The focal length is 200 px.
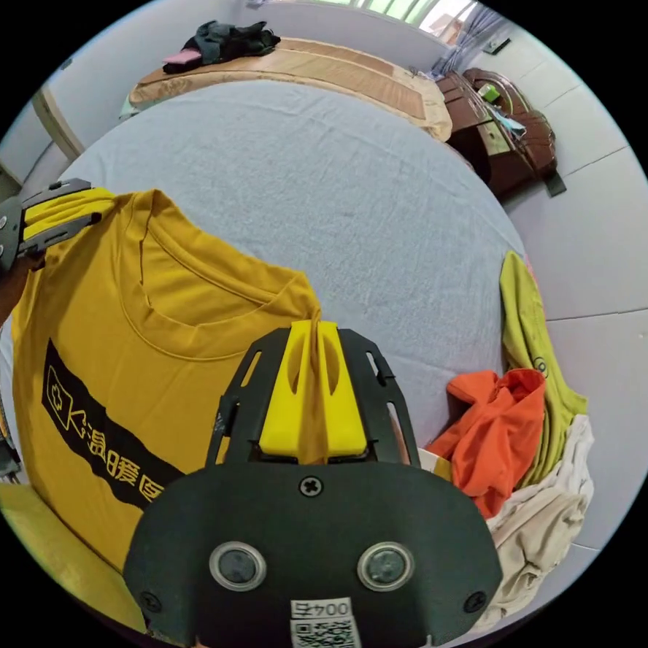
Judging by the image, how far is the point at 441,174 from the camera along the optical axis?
9.64 inches

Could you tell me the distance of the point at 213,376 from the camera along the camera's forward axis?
0.469 ft

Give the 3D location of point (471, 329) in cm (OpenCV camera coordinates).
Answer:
(18.6, 0.5, 21.8)

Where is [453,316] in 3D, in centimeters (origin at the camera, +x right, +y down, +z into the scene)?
(15.1, -1.0, 21.1)

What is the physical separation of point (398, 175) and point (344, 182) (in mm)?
87

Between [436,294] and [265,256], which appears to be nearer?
[265,256]

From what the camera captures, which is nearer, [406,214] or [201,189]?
[201,189]

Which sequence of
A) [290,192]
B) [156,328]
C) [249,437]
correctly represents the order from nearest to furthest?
[249,437] < [156,328] < [290,192]

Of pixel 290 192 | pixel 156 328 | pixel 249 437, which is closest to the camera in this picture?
pixel 249 437

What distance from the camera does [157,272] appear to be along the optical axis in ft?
0.446

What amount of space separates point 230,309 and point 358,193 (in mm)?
177

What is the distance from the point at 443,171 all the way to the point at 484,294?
21.3 cm

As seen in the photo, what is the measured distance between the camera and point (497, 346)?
23.5cm

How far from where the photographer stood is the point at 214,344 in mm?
145

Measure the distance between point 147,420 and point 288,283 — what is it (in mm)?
176

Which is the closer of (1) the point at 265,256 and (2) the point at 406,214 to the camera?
(1) the point at 265,256

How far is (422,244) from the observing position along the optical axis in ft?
0.686

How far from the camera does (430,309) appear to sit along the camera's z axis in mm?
201

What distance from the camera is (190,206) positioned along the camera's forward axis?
14.9cm

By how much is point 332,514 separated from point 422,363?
0.184 m

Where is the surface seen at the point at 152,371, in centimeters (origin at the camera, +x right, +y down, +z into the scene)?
(-14.3, 3.8, 13.0)

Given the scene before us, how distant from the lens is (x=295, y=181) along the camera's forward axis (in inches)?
7.02

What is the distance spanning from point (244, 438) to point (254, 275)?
4.98 inches
